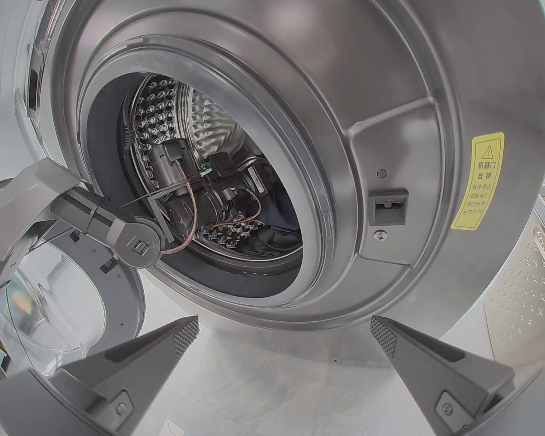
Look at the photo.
Question: If I'm looking through this camera, how far away is the spot at (348, 322)? Measure in cm. A rough figure will do.
Answer: 19 cm

Question: camera to the spot at (363, 225) distance pls
Measure in cm. A rough figure will do.
Answer: 11 cm

Question: Please tell me the depth of the spot at (202, 257) as seen from the camera. Measure in cm. A rough figure will do.
Answer: 33 cm

